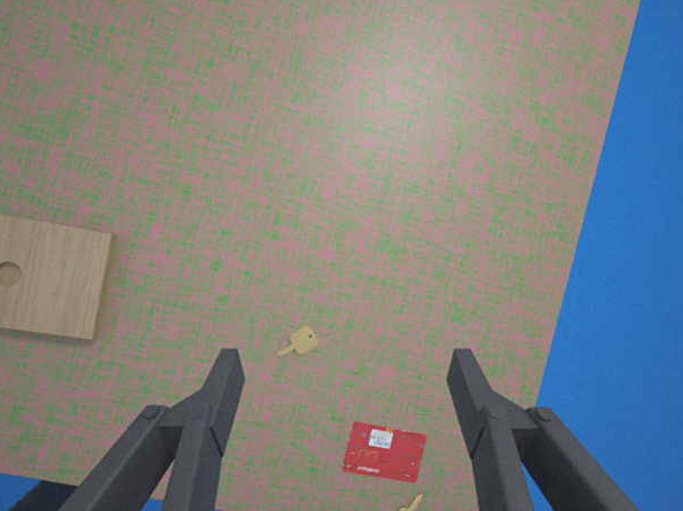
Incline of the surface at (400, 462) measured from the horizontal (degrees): 0°
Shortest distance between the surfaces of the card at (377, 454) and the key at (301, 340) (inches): 3.7 in
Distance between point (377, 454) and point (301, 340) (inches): 5.9 in
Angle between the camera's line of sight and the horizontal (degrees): 80°
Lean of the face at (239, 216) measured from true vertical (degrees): 90°
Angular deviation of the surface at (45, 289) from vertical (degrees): 90°
